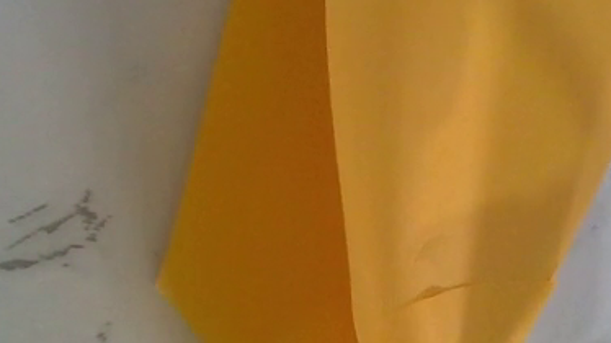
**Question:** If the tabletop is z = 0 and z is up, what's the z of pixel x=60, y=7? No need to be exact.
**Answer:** 0.00 meters

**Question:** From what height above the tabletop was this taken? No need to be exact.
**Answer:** 0.07 meters

